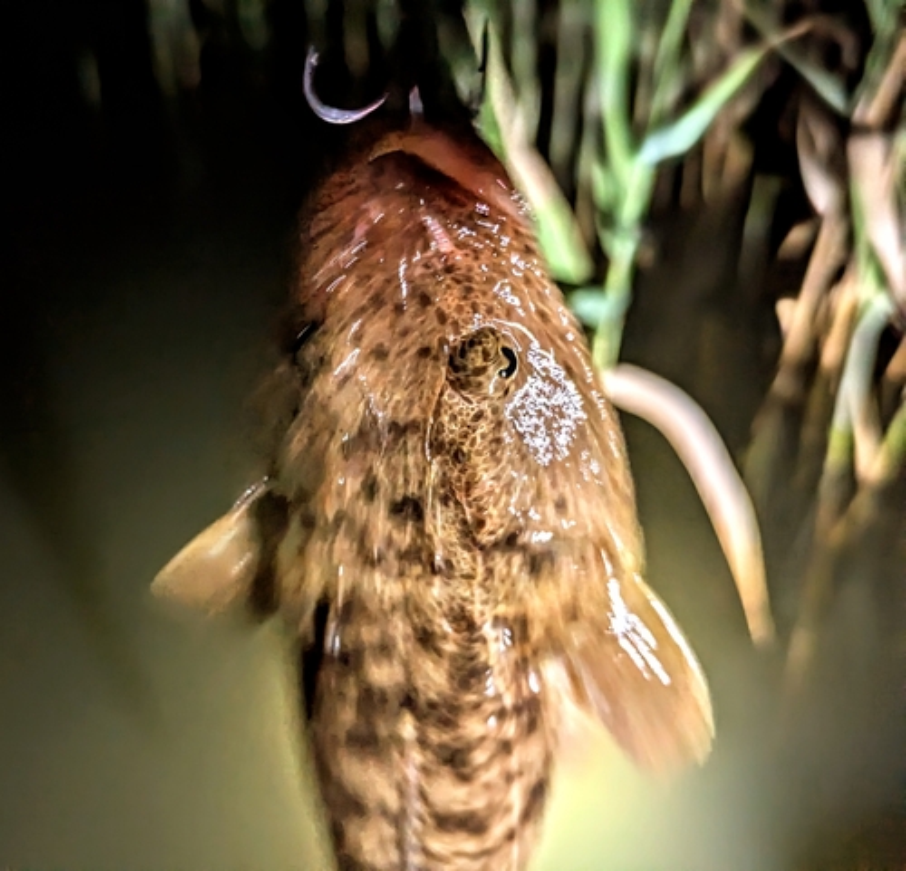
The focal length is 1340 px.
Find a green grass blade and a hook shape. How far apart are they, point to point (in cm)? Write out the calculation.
Green grass blade: at (700, 111), depth ~ 21.8 cm
Hook shape: at (328, 109), depth ~ 20.3 cm
Difference in the image plane ~ 5.9 cm
Depth difference = 21.8 - 20.3 = 1.5 cm
Distance = sqrt(difference in the image plane**2 + depth difference**2) = sqrt(5.9**2 + 1.5**2) = 6.1 cm
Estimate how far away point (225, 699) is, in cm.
20.8
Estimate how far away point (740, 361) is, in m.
0.225
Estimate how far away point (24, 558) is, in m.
0.203
